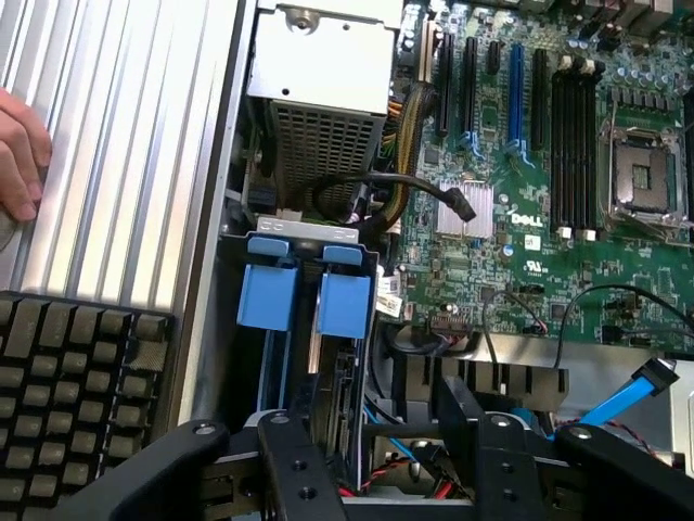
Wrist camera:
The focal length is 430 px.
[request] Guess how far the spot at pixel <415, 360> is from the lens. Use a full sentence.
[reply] Measured from the camera, the spot at pixel <415, 360> is 24.1 centimetres away.
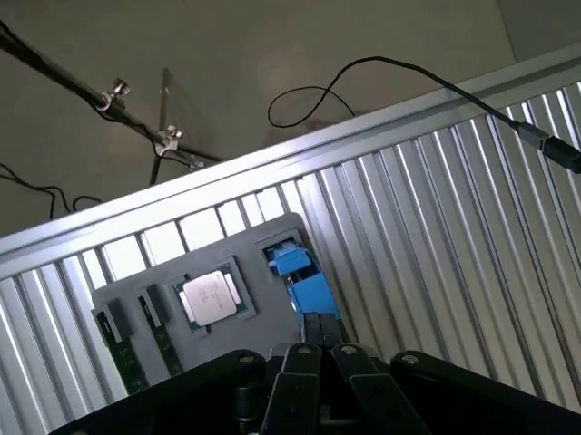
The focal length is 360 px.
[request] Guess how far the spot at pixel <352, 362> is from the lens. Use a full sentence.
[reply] Measured from the camera, the spot at pixel <352, 362> is 10.2 centimetres away.
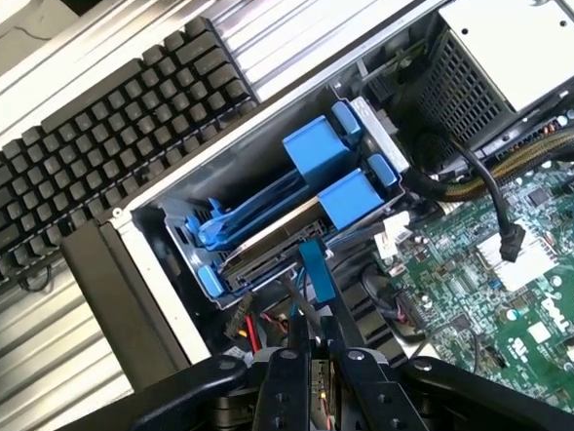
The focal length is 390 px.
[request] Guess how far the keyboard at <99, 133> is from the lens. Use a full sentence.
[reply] Measured from the camera, the keyboard at <99, 133> is 35.1 centimetres away.
